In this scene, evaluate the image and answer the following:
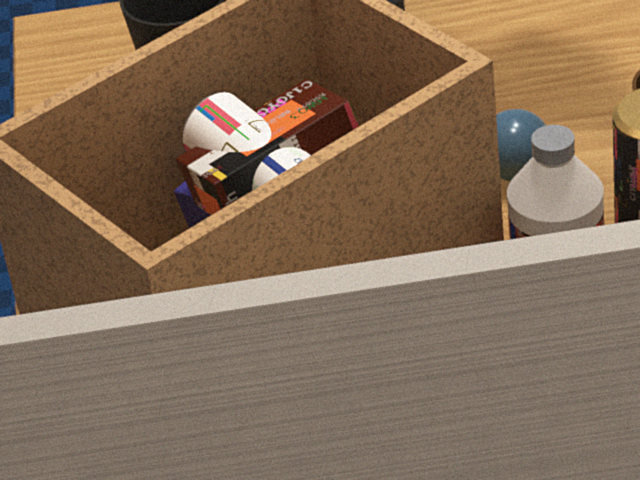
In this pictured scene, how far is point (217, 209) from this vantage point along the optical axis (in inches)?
59.84

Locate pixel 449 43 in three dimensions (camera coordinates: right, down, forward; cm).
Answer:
(9.1, -13.7, 151.0)

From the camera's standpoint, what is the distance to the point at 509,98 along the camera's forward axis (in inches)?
71.73

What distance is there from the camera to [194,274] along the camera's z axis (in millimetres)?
1387

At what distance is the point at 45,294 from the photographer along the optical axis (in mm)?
1521

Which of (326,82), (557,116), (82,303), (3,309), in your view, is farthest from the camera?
(3,309)

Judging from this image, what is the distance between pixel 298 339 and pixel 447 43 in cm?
51.2

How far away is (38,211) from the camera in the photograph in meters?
1.45

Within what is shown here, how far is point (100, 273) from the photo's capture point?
1421 mm

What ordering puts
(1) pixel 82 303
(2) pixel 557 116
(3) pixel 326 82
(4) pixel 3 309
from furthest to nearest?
(4) pixel 3 309 > (2) pixel 557 116 > (3) pixel 326 82 > (1) pixel 82 303

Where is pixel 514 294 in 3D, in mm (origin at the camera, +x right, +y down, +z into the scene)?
(94, 26, 1042)

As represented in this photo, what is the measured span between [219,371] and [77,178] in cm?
52.0

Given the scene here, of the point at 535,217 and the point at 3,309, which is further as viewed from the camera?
the point at 3,309

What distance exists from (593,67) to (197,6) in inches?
13.47

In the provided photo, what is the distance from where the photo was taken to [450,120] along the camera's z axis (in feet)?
4.88

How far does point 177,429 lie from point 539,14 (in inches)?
36.54

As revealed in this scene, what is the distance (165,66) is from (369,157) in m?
0.19

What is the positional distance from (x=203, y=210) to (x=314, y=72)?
0.16 m

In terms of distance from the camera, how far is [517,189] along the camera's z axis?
1.54 meters

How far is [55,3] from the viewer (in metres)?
3.67

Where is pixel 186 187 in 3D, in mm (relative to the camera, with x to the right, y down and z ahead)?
(-98, -39, 1585)

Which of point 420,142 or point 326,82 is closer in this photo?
point 420,142
